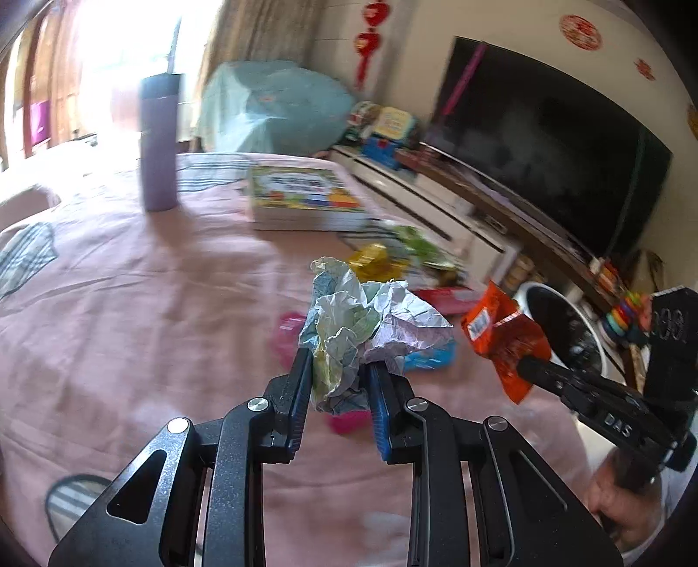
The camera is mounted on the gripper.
<question>How far does the crumpled paper ball located at x=371, y=322 lie from the point of view of this shot?
1. 6.8 centimeters
2. 10.7 centimeters</question>
<answer>2</answer>
<question>Compute the norm of the vector from the crumpled paper ball located at x=371, y=322 to the pink sheet located at x=131, y=283.
1. 50.7 centimeters
2. 5.2 centimeters
3. 23.8 centimeters
4. 11.2 centimeters</question>
<answer>3</answer>
<question>Need to know if the pink sheet located at x=131, y=283 is further from the camera than point x=460, y=249.
1. Yes
2. No</question>
<answer>2</answer>
<question>For the log: distance between point x=111, y=219 and point x=450, y=482?
1. 42.9 centimeters
2. 85.9 centimeters</question>
<answer>1</answer>
<question>the depth at point x=344, y=148?
1. 235.8 centimeters
2. 94.7 centimeters
3. 149.5 centimeters</question>
<answer>3</answer>
<question>How far is point x=522, y=258 from where the picture was taken?
1. 96.0 centimeters
2. 49.0 centimeters</question>
<answer>1</answer>
